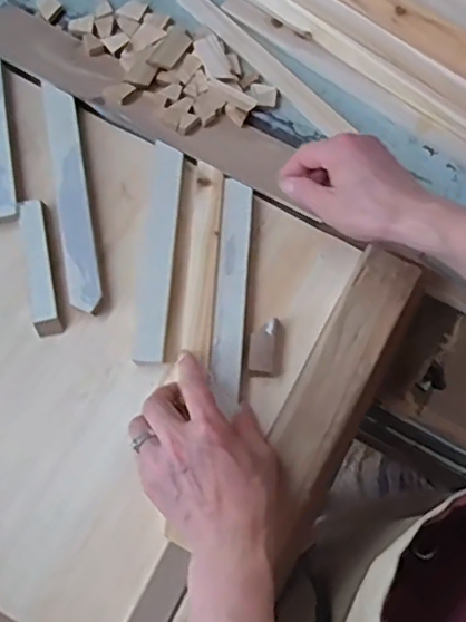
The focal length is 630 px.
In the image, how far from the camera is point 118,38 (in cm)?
70.2

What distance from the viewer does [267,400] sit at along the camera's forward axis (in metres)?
0.587

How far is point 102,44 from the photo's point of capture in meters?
0.701

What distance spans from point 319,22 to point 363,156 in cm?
27.5

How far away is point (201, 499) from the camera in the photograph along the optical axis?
1.591 ft

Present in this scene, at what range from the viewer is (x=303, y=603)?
2.171 feet

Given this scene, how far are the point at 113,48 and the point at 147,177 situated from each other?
0.186 metres

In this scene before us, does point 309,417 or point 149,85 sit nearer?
point 309,417

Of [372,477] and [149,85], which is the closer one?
[149,85]

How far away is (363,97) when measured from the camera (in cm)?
68.1

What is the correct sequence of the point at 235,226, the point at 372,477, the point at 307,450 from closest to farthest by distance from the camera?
the point at 307,450 → the point at 235,226 → the point at 372,477

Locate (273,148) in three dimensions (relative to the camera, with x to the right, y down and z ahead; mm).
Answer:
(44, -177, 679)

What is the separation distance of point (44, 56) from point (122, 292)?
0.920ft

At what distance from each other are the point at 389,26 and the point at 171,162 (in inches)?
11.27

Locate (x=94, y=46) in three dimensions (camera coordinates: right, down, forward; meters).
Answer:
(-0.156, -0.297, 0.700)

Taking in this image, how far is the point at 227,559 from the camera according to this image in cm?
46.4

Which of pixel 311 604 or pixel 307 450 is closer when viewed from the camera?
pixel 307 450

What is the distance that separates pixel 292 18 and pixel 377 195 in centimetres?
32.4

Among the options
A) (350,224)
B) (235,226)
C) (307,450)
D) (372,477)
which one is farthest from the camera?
(372,477)

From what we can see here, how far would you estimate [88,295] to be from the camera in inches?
23.63

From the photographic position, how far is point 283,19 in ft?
2.276

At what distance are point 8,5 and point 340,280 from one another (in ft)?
1.635

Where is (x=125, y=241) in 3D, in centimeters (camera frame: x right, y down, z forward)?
(-10.4, -6.8, 62.1)
